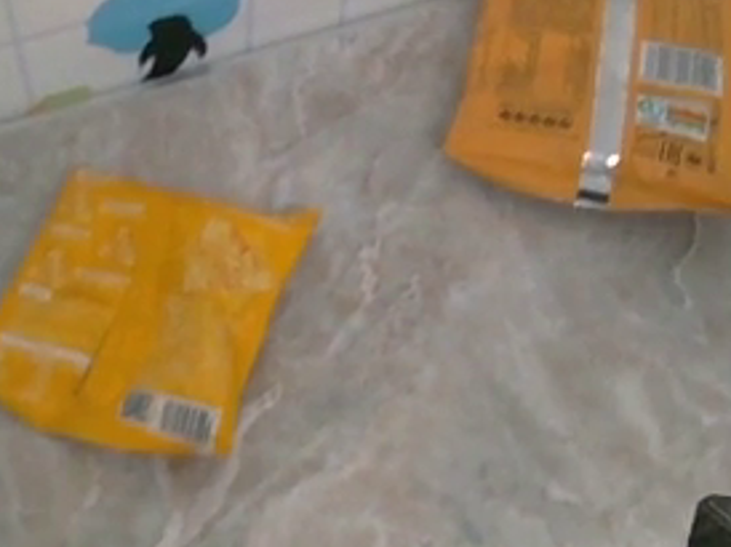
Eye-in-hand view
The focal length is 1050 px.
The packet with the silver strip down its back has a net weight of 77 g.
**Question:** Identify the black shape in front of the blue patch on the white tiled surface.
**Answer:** It is a dark, animal-like silhouette that looks like part of the wall's decoration.

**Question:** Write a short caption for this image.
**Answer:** Two packets on a marbled countertop

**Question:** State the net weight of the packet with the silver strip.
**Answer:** 77 g

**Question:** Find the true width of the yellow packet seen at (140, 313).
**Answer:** 5.0 in

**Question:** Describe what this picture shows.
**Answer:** Two yellow-orange packets with barcodes lie on a marbled grey-beige surface beside a white tiled wall with a coloured decoration.

